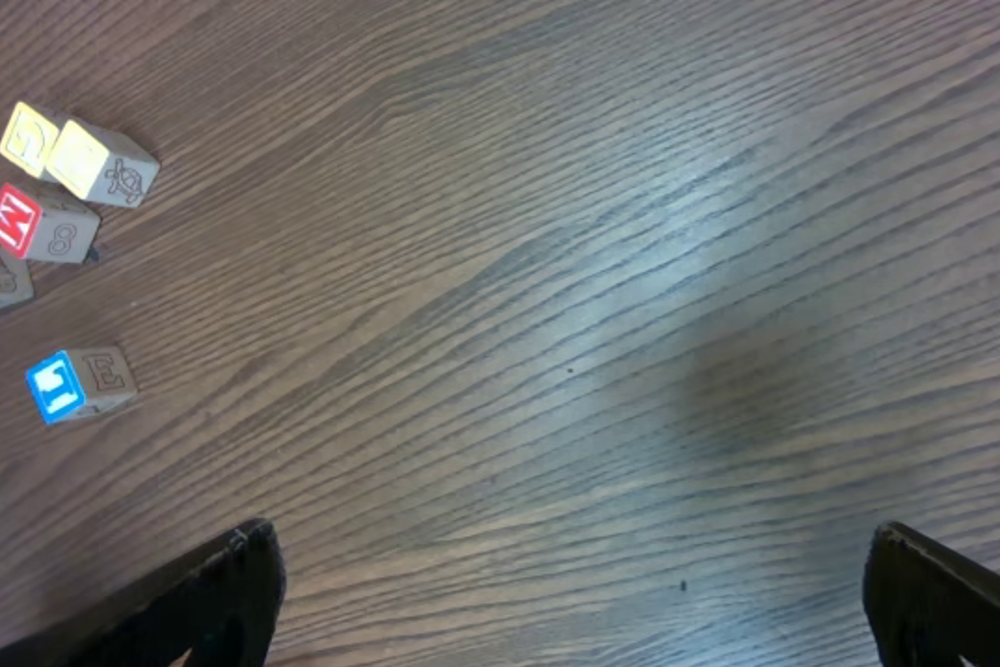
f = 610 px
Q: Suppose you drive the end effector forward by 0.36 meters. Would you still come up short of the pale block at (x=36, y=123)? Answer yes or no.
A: No.
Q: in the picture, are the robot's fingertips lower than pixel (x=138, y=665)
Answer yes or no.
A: No.
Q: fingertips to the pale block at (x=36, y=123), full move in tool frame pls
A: Left 27.2 centimeters; up 4.2 centimeters; forward 24.6 centimeters.
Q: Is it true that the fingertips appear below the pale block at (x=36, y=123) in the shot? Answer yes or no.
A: Yes.
